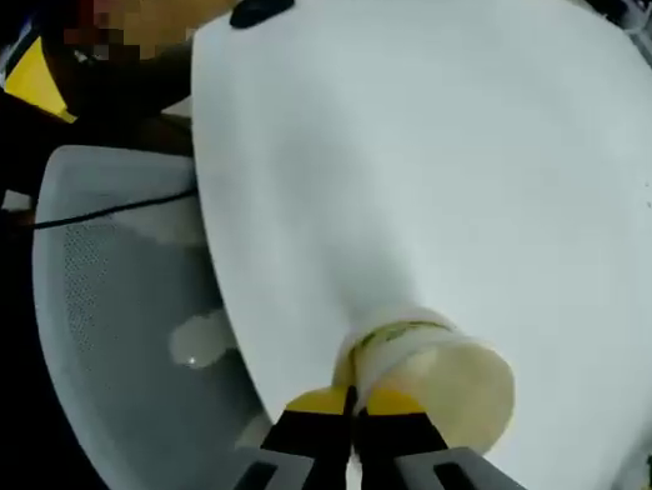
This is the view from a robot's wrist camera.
Q1. distance camera the surface at [357, 478]
A rough figure will do.
A1. 0.19 metres.

Q2. What's the distance to the surface at [285, 353] from the camera position? A rough figure will do.
A2. 0.22 metres.

Q3. What is the Euclidean distance between the surface at [279, 73] and the surface at [356, 148]? A rough figure will do.
A3. 0.14 metres.

